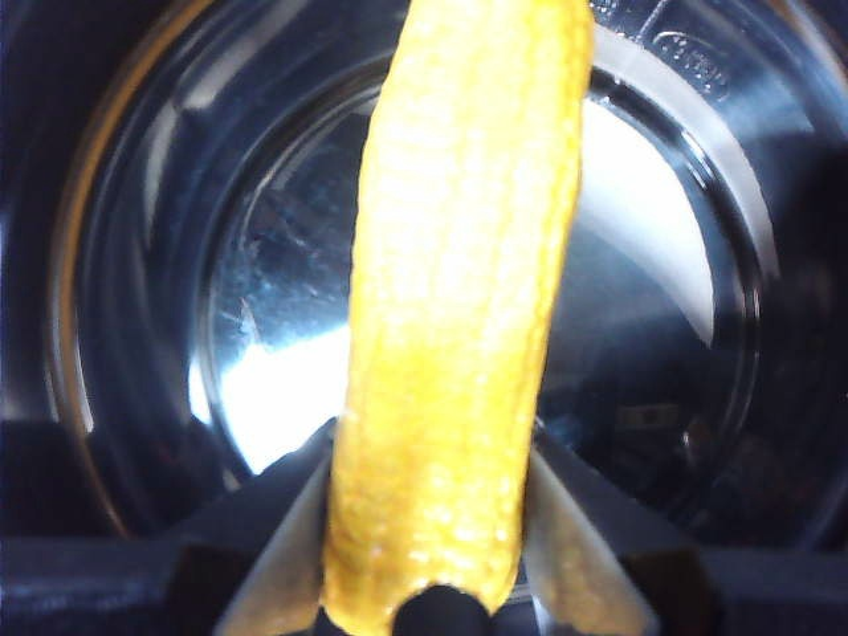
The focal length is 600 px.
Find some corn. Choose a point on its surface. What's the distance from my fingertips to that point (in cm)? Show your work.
Where the fingertips would meet: pixel (439, 459), depth ≈ 12.3 cm
Corn: pixel (456, 304), depth ≈ 10.3 cm
Forward = object depth − fingertip depth = 10.3 − 12.3 = -2.0 cm
Right of the fingertips ≈ 0.3 cm
Down from the fingertips ≈ -3.2 cm
Straight-line distance = √(forward² + right² + down²) = √((-2.0)² + 0.3² + (-3.2)²) = 3.8 cm
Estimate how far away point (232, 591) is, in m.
0.081
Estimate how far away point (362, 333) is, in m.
0.103
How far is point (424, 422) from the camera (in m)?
0.102
